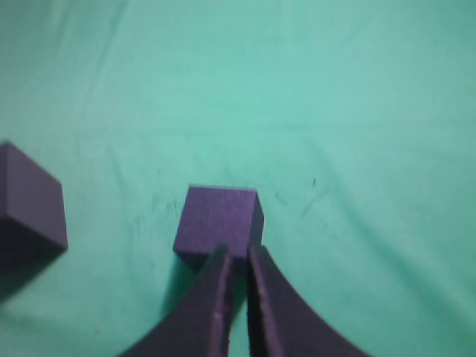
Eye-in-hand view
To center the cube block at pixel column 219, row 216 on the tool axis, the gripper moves 1.0 centimetres left and 7.8 centimetres down.
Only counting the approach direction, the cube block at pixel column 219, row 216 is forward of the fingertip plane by 13.8 centimetres.
